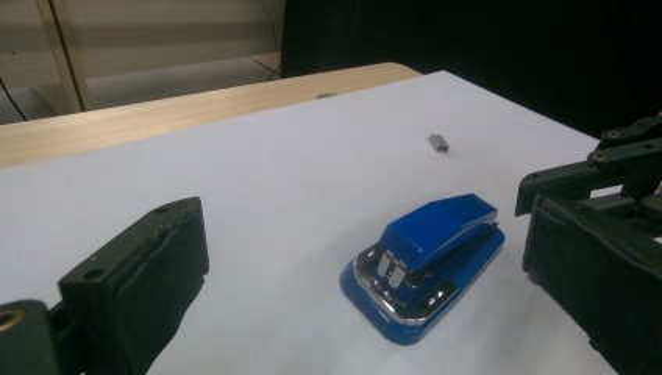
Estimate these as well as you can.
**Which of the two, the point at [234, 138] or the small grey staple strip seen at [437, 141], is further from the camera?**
The small grey staple strip seen at [437, 141] is the more distant one.

